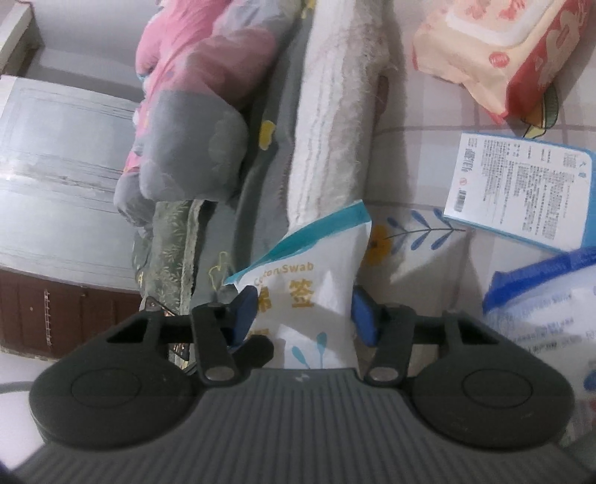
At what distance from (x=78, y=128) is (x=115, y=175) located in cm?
59.7

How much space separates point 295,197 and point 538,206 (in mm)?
200

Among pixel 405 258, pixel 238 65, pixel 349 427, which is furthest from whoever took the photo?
pixel 238 65

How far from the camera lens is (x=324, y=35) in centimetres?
27.5

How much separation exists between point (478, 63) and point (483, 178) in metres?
0.085

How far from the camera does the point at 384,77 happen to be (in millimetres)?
256

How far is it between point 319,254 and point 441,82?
0.674 feet

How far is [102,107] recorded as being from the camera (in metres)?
1.845

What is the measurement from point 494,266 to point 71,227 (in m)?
2.642

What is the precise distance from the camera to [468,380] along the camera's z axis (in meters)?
0.050

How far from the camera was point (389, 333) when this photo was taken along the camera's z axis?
0.245 feet

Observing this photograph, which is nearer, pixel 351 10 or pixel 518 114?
pixel 518 114

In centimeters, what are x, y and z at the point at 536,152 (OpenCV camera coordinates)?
(16.1, -5.5, 13.8)

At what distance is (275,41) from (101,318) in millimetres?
2667

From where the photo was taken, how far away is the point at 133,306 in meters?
2.223

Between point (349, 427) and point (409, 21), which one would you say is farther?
point (409, 21)

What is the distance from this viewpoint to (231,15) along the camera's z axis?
0.415 metres

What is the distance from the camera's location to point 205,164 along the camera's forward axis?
35.4 cm

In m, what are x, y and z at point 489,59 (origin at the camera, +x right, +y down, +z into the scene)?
(0.126, -0.117, 0.131)

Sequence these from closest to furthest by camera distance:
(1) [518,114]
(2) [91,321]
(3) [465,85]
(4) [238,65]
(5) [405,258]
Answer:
1. (1) [518,114]
2. (3) [465,85]
3. (5) [405,258]
4. (4) [238,65]
5. (2) [91,321]

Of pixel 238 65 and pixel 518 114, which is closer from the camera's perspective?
pixel 518 114

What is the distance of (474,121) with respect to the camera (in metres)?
0.186

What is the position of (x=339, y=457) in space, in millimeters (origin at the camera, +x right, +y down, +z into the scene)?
(6, 39, 36)
